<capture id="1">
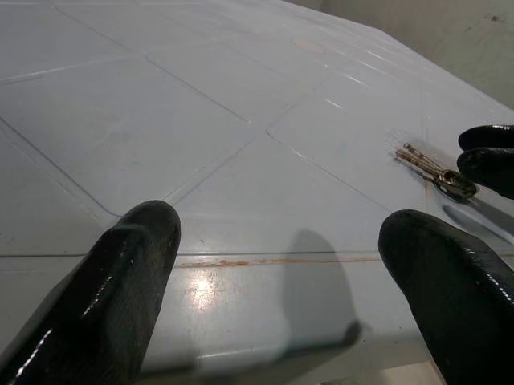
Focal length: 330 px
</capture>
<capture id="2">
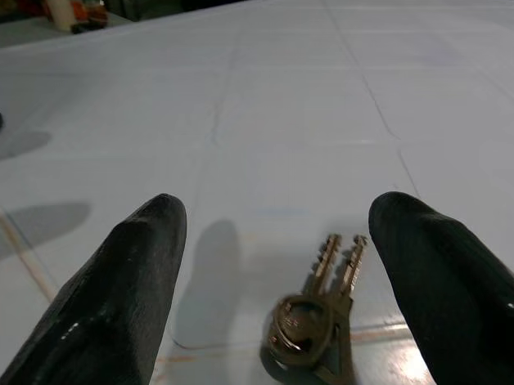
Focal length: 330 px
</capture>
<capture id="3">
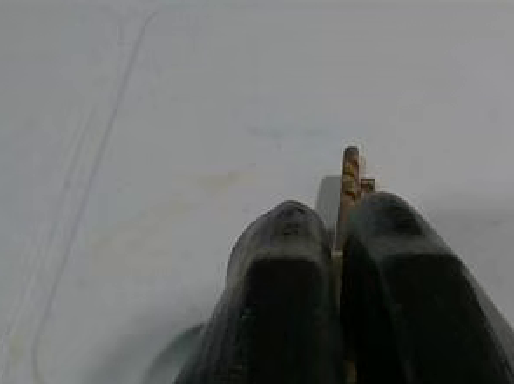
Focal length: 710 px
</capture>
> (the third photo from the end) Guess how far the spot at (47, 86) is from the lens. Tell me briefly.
Roughly 16.6 cm.
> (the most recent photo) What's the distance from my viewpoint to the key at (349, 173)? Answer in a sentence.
It's 12.7 cm away.
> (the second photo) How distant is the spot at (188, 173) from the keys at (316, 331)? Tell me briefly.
Looks like 9.4 cm.
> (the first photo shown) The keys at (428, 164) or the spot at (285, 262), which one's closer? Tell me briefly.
Should be the spot at (285, 262).
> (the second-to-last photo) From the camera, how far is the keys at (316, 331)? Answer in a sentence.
I'd estimate 10.6 cm.
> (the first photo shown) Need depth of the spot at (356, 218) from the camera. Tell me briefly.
15.9 cm from the camera.
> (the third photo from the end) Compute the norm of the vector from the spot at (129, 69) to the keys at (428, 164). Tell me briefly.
Estimated: 21.5 cm.
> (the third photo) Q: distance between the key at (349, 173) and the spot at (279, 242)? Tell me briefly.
~4.7 cm
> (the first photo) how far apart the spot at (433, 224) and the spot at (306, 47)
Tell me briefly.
About 38.4 cm, straight-line.
